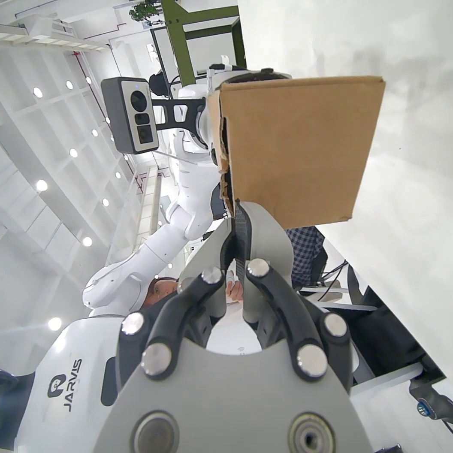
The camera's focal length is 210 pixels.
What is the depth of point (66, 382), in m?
0.28
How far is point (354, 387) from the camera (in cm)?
38.9
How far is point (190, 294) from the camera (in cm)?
7.5
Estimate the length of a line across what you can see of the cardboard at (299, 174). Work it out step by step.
Physical span ≈ 8.6 cm
Endpoints: (295, 79), (302, 226)
Span in the image = √((302 - 295)² + (226 - 79)²) = 147 px
